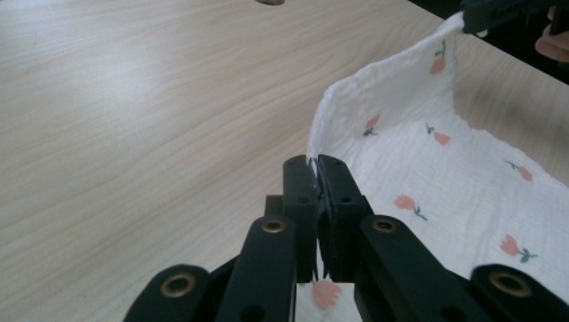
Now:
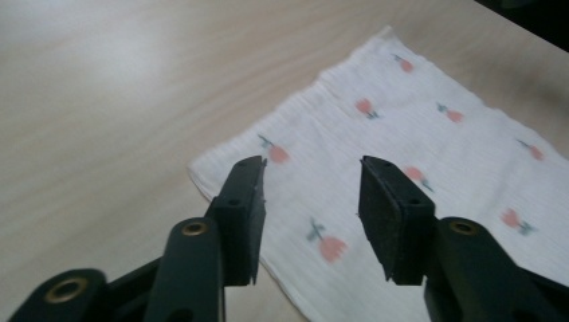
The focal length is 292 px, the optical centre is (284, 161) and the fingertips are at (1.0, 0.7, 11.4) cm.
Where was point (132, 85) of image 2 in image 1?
[115, 110]
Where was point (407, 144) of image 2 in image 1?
[397, 170]
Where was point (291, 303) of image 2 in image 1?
out of view
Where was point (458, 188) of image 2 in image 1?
[452, 215]
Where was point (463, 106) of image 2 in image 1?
[450, 128]
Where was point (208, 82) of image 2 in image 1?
[195, 106]
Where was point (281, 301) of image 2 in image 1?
out of view
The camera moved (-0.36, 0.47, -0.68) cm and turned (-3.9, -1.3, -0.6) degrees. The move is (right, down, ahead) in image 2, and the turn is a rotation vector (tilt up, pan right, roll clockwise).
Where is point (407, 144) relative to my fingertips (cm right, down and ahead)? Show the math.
In image 1: (397, 170)
Lens distortion: small
Without the rotation = (397, 170) rotated by (3.9, 1.3, 0.6) degrees = (405, 151)
Disparity in y = 151 − 144 = 7 px, too small to triangulate
Depth by eye ≈ 24.8 cm
Right of the camera = (x − centre x) × depth / focal length = (407 − 284) × 24.8 / 292 = 10.4 cm
Down from the camera = (y − centre y) × depth / focal length = (144 − 161) × 24.8 / 292 = -1.4 cm
From the fingertips = (right, down, depth) − fingertips = (10.4, -1.4, 24.8) − (1.0, 0.7, 11.4) = (9.4, -2.1, 13.4) cm
Between the fingers? no
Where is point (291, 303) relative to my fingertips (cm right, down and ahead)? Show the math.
In image 1: out of view, so can't triangulate
Depth by eye ≈ 16.1 cm
Right of the camera = (x − centre x) × depth / focal length = (291 − 284) × 16.1 / 292 = 0.4 cm
Down from the camera = (y − centre y) × depth / focal length = (303 − 161) × 16.1 / 292 = 7.8 cm
From the fingertips = (right, down, depth) − fingertips = (0.4, 7.8, 16.1) − (1.0, 0.7, 11.4) = (-0.6, 7.1, 4.7) cm
Between the fingers? no
